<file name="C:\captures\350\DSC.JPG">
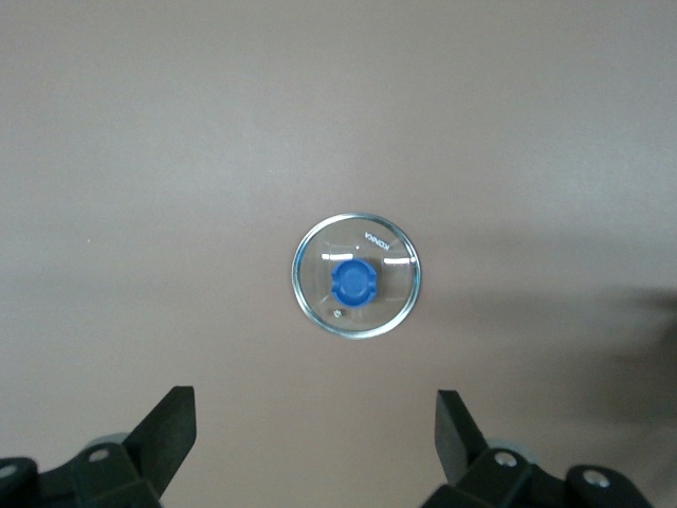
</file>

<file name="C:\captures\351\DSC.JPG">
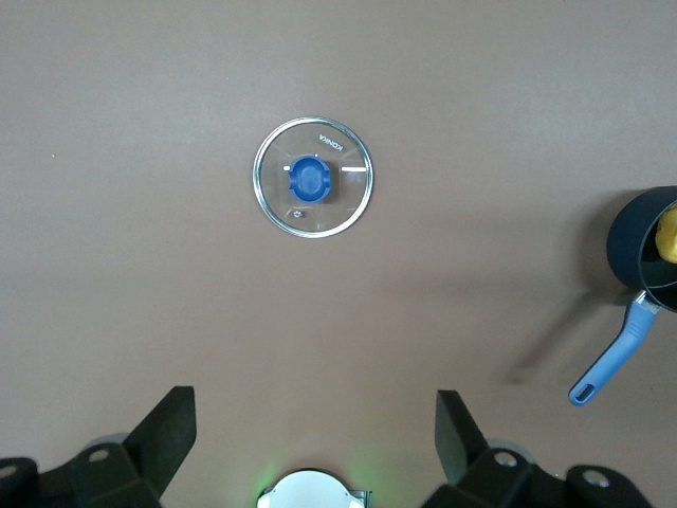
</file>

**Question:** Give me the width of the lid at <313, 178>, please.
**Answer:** 171 mm.

